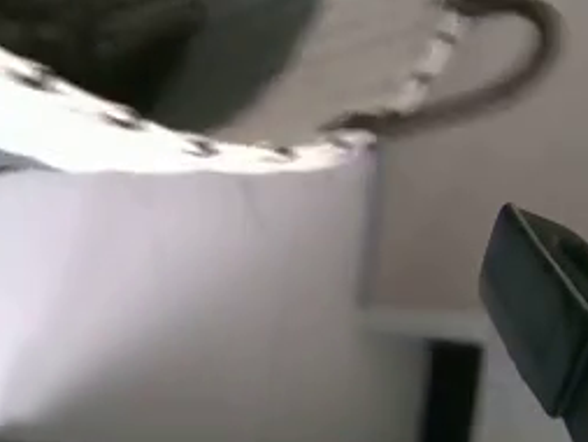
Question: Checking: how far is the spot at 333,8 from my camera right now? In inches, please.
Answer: 22.6

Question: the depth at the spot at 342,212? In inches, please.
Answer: 44.1

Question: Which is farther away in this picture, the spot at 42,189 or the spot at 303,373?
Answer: spot at 303,373

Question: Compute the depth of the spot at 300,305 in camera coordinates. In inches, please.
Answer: 41.9

